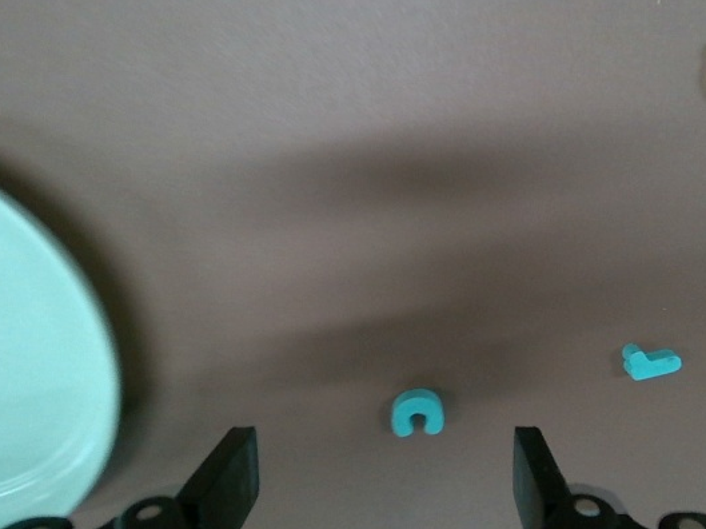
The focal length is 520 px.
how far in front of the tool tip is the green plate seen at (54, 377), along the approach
approx. 0.061 m
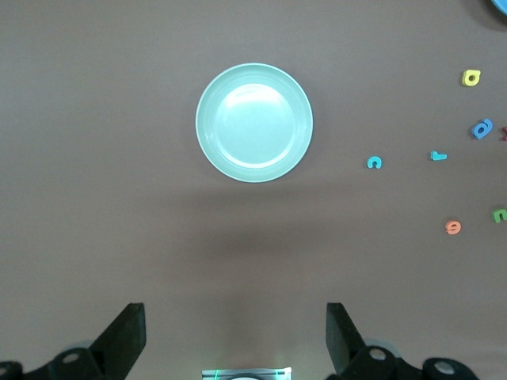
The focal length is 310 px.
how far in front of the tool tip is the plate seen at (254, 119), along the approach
approx. 0.384 m
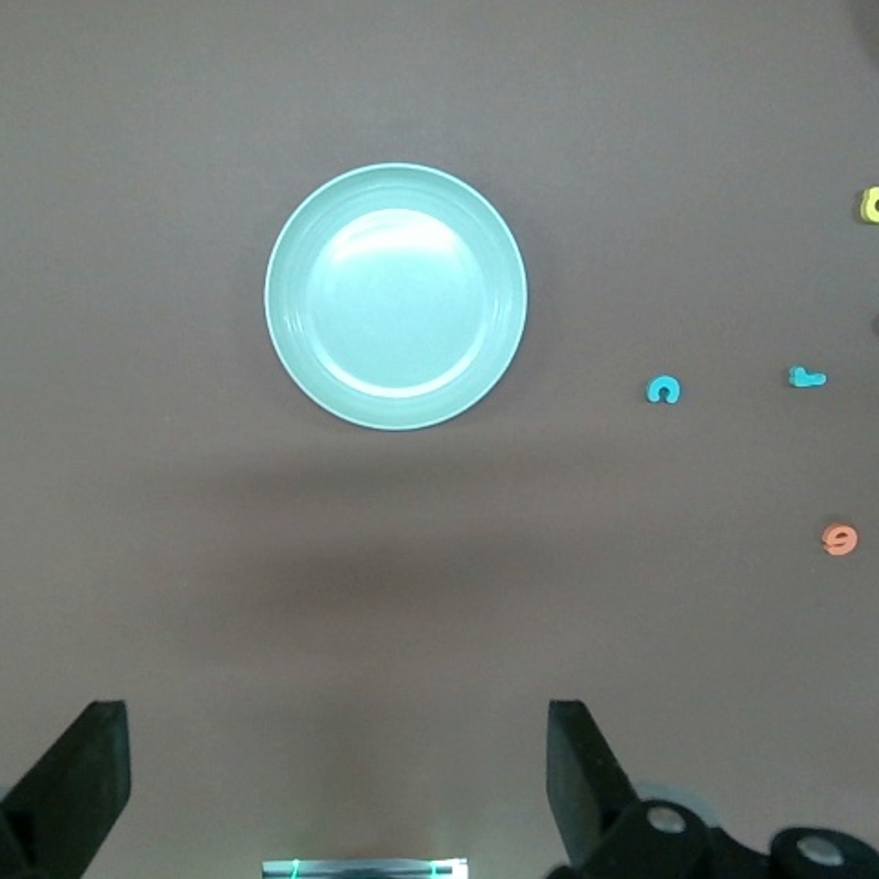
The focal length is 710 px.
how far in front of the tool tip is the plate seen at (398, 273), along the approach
approx. 0.400 m
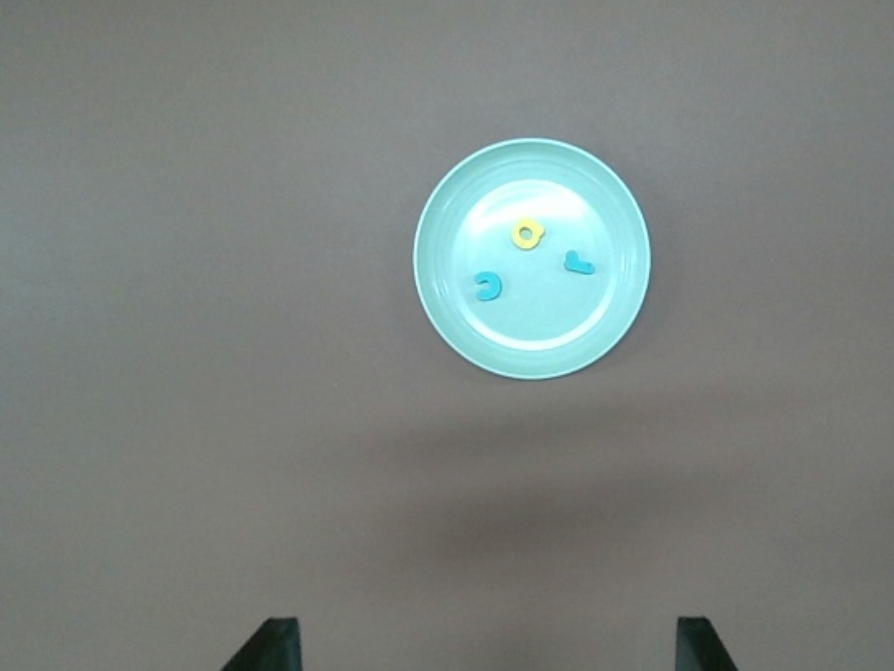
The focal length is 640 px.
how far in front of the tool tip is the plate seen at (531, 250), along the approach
approx. 0.398 m
